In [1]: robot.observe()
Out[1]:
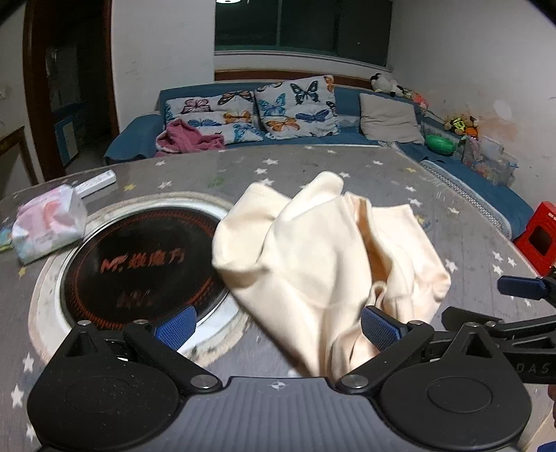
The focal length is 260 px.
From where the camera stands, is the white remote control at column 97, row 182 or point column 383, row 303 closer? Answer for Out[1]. point column 383, row 303
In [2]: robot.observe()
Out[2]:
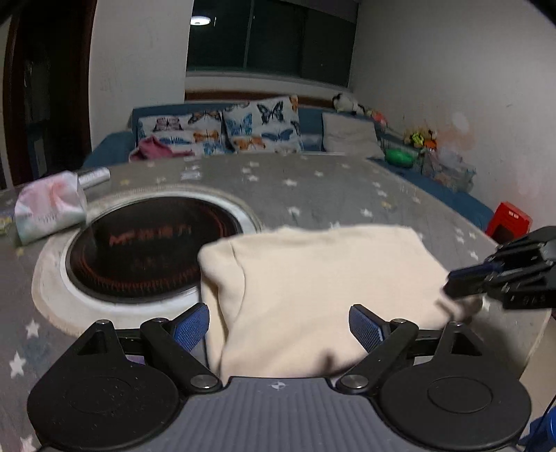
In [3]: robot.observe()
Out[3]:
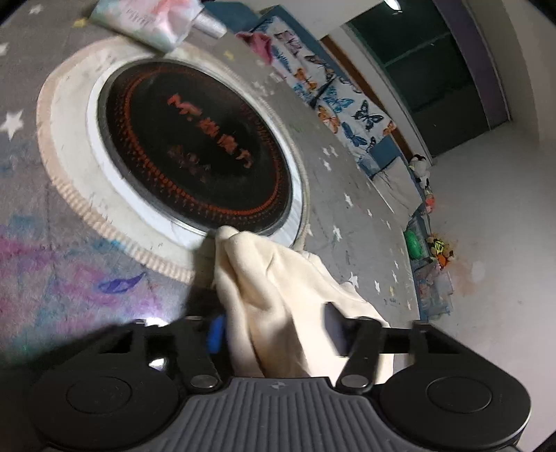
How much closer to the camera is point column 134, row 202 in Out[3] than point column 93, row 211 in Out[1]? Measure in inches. 7.8 inches
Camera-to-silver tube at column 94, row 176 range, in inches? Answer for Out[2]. 15.7 inches
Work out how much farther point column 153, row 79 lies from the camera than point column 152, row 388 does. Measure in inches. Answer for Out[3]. 5.4 inches
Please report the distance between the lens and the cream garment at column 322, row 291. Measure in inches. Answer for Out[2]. 8.6 inches
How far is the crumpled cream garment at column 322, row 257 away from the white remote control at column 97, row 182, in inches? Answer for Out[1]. 16.9 inches
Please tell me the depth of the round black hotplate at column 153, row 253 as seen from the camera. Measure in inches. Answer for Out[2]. 10.5 inches
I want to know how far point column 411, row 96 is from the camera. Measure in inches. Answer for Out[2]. 80.1 inches
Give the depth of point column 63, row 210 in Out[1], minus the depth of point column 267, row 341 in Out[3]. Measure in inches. 4.9 inches
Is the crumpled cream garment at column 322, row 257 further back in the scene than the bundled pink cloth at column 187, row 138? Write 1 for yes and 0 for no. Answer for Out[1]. 0
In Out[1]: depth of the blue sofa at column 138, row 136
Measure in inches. 42.4 inches
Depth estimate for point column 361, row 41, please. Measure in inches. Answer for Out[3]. 70.4 inches
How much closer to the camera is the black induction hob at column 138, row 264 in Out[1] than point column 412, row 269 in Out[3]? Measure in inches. 69.8 inches
